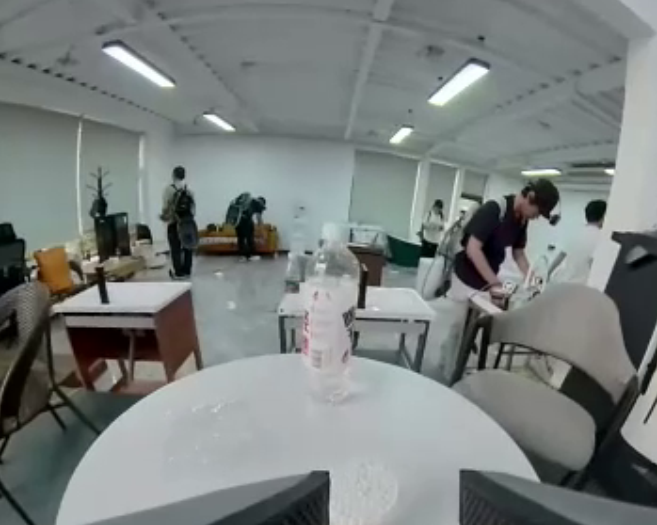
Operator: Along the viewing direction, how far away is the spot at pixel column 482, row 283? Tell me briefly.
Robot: Estimated at 5.3 feet.
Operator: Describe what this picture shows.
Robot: A clear plastic bottle stands on a round white table, with gripper jaws at the bottom edge and several people standing or bending over among furniture in a bright room behind it.
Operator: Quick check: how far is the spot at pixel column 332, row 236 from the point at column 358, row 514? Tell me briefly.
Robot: It comes to 0.9 feet.
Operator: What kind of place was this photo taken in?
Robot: It was taken in a large indoor room with white walls, desks, chairs and ceiling lights, like an office or workspace.
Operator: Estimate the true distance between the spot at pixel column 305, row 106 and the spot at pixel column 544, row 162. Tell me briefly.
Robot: My estimate is 14.5 feet.
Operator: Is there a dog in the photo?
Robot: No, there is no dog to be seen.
